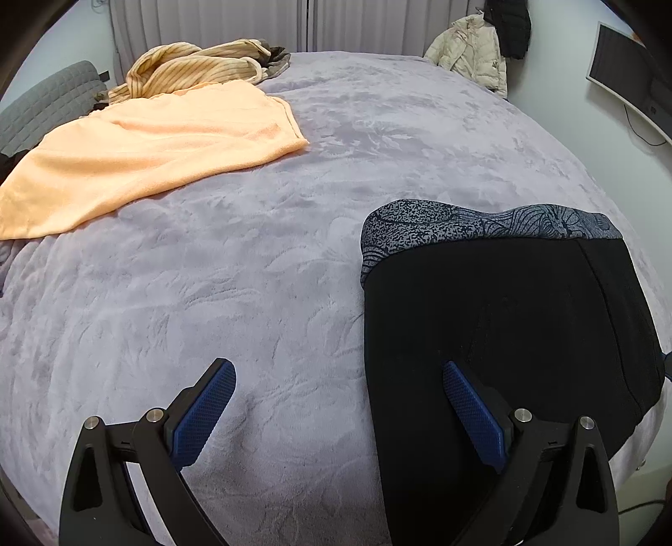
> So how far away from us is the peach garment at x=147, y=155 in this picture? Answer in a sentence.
The z-distance from the camera to the peach garment at x=147, y=155 is 26.8 cm.
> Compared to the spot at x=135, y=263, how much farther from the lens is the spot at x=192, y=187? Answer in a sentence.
Along the viewing axis, the spot at x=192, y=187 lies beyond the spot at x=135, y=263 by 5.8 cm.
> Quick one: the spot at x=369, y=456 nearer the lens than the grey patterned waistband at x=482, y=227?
Yes.
